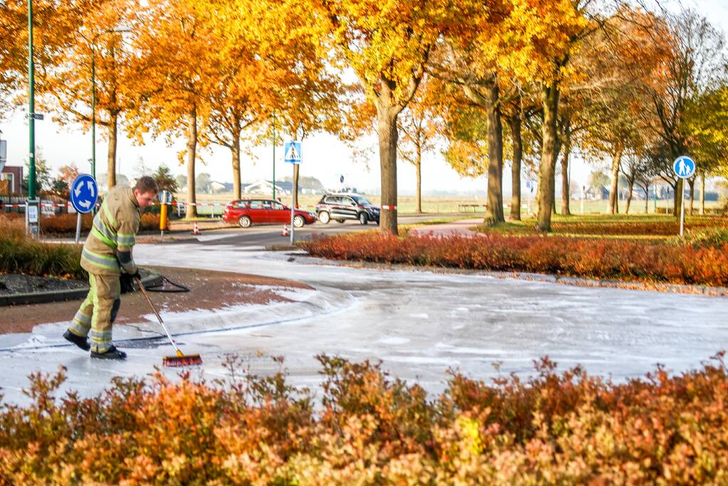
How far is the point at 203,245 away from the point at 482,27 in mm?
10940

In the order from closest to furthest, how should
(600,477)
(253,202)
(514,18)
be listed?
1. (600,477)
2. (514,18)
3. (253,202)

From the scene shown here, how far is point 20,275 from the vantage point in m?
13.9

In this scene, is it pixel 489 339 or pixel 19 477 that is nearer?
pixel 19 477

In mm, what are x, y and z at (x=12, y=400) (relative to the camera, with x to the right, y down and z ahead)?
(-2693, 1205, 7168)

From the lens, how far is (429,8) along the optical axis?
968 inches

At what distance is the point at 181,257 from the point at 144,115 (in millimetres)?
22697

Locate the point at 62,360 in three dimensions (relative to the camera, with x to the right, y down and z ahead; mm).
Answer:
(-2940, 1144, 9117)

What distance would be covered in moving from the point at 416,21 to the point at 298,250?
7.02 metres

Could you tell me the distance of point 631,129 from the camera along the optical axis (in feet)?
166

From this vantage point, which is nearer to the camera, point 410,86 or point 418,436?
point 418,436

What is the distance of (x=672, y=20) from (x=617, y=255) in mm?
18993

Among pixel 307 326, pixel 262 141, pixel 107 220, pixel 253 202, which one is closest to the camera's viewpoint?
pixel 107 220

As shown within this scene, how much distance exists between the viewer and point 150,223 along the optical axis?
119 ft

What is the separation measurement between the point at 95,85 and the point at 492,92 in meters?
17.9

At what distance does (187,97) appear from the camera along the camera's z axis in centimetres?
4466

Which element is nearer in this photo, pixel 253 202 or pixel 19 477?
pixel 19 477

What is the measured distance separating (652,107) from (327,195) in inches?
832

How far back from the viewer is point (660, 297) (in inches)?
603

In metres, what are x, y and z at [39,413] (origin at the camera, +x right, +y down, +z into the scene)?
(-1.71, 0.90, 4.94)

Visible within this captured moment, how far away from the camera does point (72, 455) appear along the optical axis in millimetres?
4449

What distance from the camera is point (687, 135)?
56969 millimetres

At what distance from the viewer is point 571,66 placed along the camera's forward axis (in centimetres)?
3306
